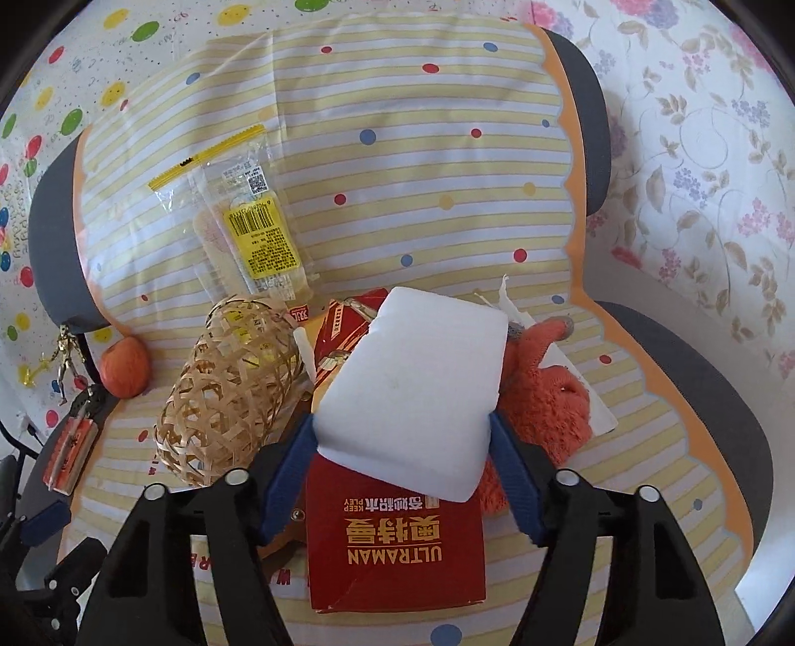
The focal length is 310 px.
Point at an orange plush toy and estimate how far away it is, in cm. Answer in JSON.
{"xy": [545, 404], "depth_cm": 14.6}
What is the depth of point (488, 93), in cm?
21.2
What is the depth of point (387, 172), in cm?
23.5
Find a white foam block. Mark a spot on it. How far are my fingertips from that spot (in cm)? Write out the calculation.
Where the fingertips would meet: at (403, 422), depth ≈ 12.9 cm
White foam block: at (404, 411), depth ≈ 11.8 cm
Forward = object depth - fingertip depth = 11.8 - 12.9 = -1.1 cm
Right of the fingertips ≈ 0.0 cm
Down from the fingertips ≈ -0.8 cm
Straight-line distance = √(forward² + right² + down²) = √((-1.1)² + 0.0² + (-0.8)²) = 1.4 cm
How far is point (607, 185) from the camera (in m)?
0.27
